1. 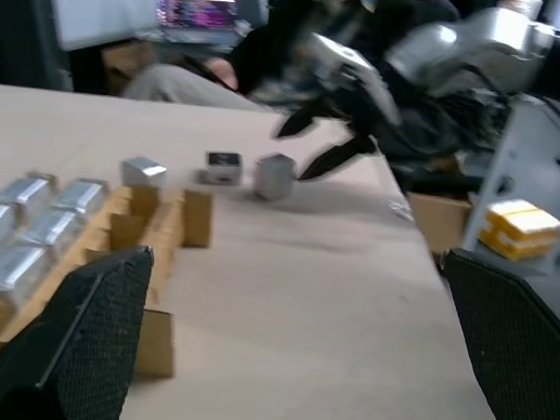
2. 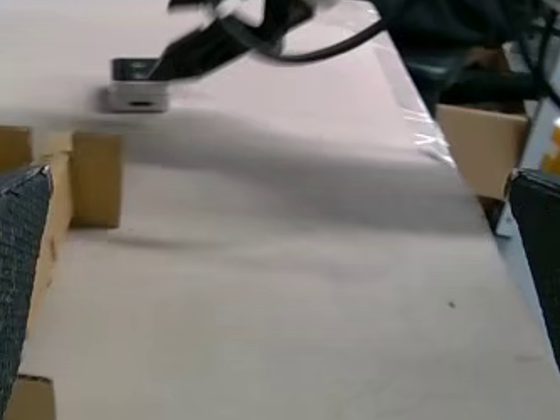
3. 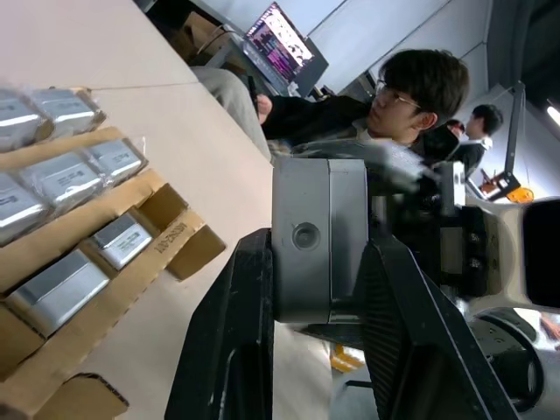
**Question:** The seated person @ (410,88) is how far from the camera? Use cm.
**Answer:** 89.7cm.

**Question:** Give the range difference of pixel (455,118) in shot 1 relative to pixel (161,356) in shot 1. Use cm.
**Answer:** 65.1cm.

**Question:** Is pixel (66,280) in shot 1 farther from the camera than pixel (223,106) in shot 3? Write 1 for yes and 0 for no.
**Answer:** 0

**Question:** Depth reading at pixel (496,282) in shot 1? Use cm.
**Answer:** 8.2cm.

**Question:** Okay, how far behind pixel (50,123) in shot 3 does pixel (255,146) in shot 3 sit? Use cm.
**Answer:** 48.0cm.

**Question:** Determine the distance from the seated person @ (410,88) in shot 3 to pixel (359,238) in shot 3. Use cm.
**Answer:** 93.0cm.

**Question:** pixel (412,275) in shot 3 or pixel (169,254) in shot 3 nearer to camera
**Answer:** Pixel (412,275) in shot 3.

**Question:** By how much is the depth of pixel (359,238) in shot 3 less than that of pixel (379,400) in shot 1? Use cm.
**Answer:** 15.3cm.

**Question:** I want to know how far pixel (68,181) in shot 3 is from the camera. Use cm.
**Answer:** 18.6cm.

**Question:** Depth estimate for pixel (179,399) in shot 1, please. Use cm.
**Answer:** 22.7cm.

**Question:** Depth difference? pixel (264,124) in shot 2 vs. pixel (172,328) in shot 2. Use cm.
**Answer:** 15.3cm.

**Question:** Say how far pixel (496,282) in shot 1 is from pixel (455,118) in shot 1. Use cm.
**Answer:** 88.1cm.

